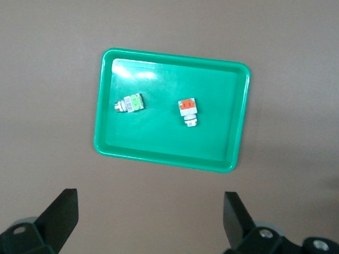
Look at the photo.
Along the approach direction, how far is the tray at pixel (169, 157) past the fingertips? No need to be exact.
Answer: 17 in more.
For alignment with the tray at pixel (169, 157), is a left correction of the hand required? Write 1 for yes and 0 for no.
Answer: 0
